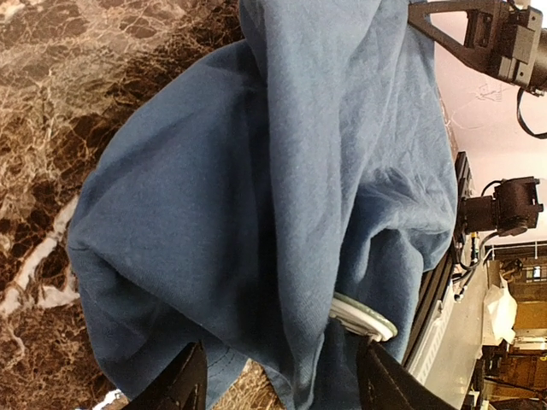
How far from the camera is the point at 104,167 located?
3.78 inches

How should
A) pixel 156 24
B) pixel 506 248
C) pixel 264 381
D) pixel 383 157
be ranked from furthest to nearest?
pixel 506 248
pixel 383 157
pixel 264 381
pixel 156 24

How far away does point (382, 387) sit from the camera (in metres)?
0.06

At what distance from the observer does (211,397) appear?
0.382 ft

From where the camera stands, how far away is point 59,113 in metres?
0.10

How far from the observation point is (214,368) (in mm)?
120

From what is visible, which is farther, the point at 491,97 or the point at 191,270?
the point at 491,97

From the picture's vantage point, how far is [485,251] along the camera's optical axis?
635mm

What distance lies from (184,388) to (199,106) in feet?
0.33

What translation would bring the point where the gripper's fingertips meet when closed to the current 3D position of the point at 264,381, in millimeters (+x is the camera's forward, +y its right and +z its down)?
(56, -5, 49)

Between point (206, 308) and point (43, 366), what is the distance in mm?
75

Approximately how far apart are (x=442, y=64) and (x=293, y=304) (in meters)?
0.61

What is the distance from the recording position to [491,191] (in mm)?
552

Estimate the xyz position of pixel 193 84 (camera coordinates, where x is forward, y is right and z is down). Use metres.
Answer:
(0.114, -0.032, -0.050)

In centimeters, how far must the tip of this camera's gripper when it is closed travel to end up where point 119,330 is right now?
6.0

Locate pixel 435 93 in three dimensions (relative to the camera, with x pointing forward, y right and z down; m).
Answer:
(0.220, 0.148, -0.098)

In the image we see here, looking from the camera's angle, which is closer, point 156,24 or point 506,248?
point 156,24

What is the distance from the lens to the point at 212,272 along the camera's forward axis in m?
0.10

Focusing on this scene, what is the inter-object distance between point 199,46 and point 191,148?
7.9 centimetres

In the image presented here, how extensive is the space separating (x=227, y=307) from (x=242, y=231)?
0.098 ft

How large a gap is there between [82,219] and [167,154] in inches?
1.52

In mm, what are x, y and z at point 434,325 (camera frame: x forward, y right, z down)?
(325, 220, 163)

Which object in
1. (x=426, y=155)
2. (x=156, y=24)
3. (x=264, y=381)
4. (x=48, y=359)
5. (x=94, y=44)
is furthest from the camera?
(x=426, y=155)

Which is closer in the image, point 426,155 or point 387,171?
point 387,171

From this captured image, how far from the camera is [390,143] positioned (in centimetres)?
21.0

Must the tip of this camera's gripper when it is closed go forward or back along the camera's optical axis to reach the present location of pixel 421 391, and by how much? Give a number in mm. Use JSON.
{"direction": "back", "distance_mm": 41}

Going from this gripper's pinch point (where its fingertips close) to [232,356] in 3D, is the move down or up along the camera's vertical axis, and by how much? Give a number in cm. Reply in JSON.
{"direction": "down", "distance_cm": 1.9}
